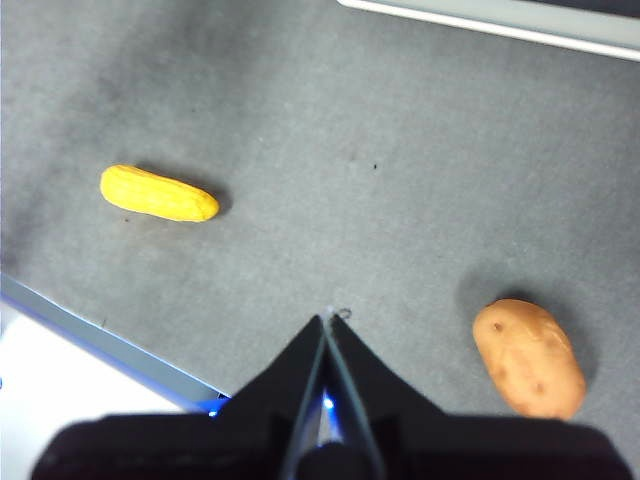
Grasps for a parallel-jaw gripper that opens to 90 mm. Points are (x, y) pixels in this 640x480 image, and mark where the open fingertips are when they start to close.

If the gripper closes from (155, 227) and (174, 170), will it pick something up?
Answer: Yes

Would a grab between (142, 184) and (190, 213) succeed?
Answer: No

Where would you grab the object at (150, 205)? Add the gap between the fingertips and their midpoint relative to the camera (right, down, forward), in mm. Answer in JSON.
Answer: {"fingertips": [[158, 227], [176, 171]], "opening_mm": 62, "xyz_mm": [-168, -41, 474]}

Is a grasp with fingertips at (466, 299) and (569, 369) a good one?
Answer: No

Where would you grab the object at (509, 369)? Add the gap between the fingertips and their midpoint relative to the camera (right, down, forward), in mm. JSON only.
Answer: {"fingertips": [[473, 372], [581, 336]], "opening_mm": 82, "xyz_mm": [149, 88, 342]}

